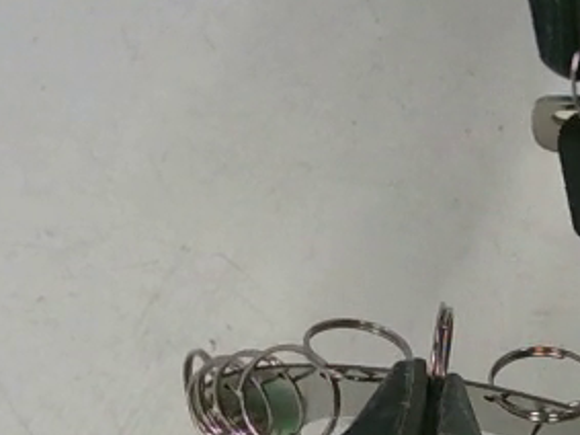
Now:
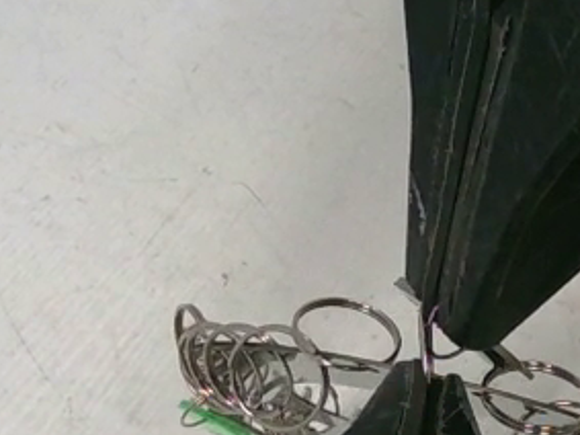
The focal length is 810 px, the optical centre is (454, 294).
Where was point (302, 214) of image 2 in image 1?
[278, 272]
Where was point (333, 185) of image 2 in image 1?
[303, 241]
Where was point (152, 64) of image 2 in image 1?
[125, 162]
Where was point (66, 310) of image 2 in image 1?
[68, 399]
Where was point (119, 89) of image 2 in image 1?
[98, 189]
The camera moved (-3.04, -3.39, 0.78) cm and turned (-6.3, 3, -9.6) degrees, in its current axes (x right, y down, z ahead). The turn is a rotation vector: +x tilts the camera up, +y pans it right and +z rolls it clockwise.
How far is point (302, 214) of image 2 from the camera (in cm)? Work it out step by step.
In image 1: (278, 272)
Lens distortion: small
Corrected for the turn = (278, 272) rotated by (6.3, -3, 9.6) degrees = (245, 148)
Parallax in y = 148 - 214 = -66 px
Pixels from centre = 148 - 294 = -146 px
Depth = (focal length × move down - pixels from centre × move ahead) / parallax = (810 × (-3.39) - (-146) × 0.78) / (-66) = (-2745.9 - (-113.88)) / (-66) = -2632.02 / (-66) = 39.9 cm
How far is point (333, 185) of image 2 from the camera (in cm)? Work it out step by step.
In image 1: (303, 241)
Lens distortion: small
Corrected for the turn = (303, 241) rotated by (6.3, -3, 9.6) degrees = (275, 121)
Parallax in y = 121 - 185 = -64 px
Pixels from centre = 121 - 294 = -173 px
Depth = (focal length × move down - pixels from centre × move ahead) / parallax = (810 × (-3.39) - (-173) × 0.78) / (-64) = (-2745.9 - (-134.94)) / (-64) = -2610.96 / (-64) = 40.8 cm
